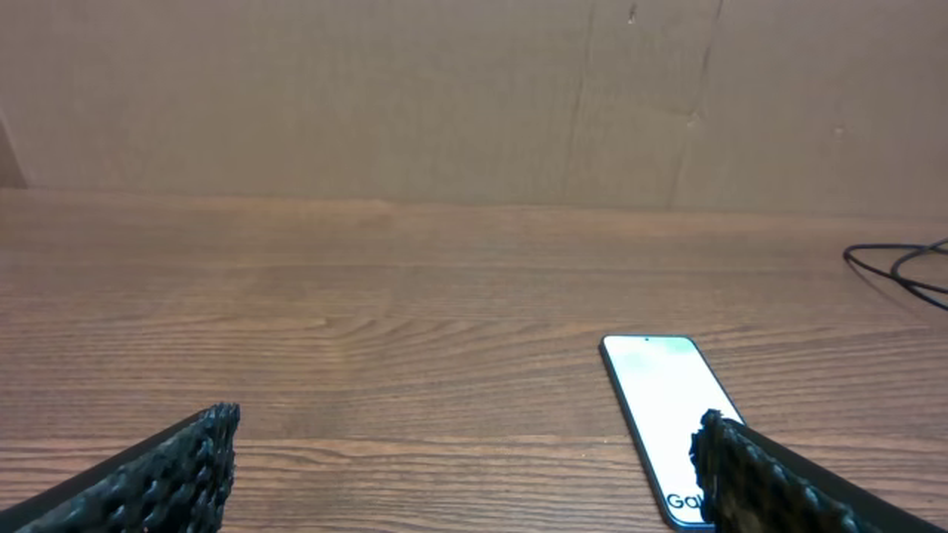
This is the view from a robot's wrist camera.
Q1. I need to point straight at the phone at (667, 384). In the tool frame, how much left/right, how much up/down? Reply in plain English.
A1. Go 0.136 m right and 0.150 m down.

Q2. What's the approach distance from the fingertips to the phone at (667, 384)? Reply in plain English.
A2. The phone is 0.197 m ahead.

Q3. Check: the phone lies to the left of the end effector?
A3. no

